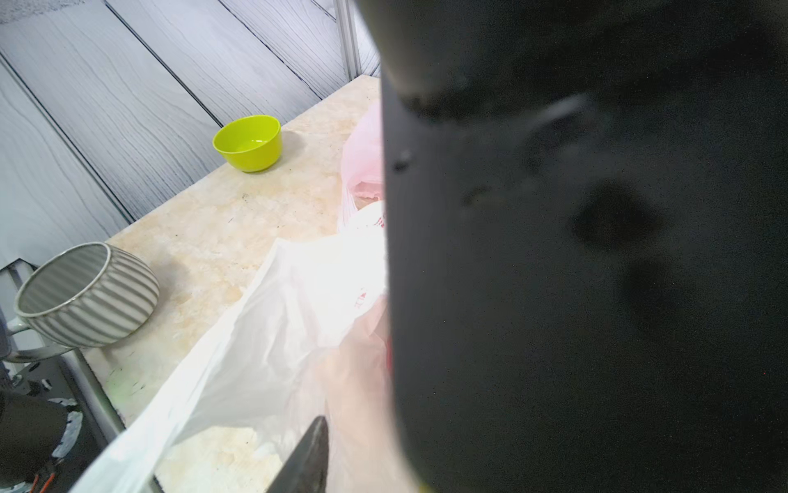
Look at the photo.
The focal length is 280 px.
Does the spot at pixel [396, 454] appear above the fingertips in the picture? no
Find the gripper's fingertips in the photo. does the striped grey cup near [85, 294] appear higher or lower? higher
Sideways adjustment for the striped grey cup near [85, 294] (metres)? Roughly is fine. 0.29 to the left
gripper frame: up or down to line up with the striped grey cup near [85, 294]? down
